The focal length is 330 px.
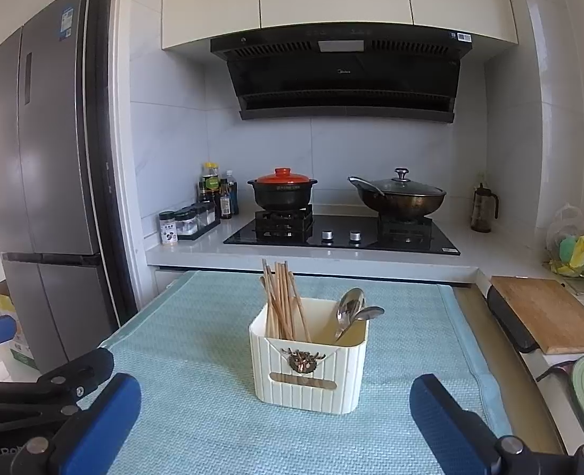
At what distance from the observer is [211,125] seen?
1435 millimetres

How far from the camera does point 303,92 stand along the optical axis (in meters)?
1.199

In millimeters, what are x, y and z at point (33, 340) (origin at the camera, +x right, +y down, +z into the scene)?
(-1391, 509, 1287)

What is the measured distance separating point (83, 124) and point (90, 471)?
1.103 metres

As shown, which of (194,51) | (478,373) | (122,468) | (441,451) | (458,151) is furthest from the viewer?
(458,151)

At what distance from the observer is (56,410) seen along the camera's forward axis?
0.292 feet

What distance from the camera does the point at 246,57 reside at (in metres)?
1.099

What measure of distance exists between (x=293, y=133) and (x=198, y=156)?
1.397ft

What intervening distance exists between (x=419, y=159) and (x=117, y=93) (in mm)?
1165

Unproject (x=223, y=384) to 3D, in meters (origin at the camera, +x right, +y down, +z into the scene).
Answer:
(-0.113, 0.241, 0.494)

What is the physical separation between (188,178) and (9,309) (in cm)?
133.7

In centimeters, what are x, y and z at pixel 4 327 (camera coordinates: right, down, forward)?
(-20.5, 5.7, 15.9)

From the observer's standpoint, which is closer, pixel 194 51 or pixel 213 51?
pixel 213 51

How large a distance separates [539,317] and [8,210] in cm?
189.0

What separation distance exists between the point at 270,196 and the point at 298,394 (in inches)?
31.49

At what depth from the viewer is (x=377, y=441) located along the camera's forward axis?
0.369m

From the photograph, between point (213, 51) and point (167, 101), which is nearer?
point (213, 51)

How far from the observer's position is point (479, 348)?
55.6 centimetres

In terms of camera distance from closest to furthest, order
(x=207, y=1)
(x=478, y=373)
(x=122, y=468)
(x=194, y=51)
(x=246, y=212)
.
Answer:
(x=122, y=468) < (x=478, y=373) < (x=207, y=1) < (x=194, y=51) < (x=246, y=212)

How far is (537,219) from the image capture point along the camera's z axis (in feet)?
2.646

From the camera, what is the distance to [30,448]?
5.4 centimetres

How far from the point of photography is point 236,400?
18.07 inches
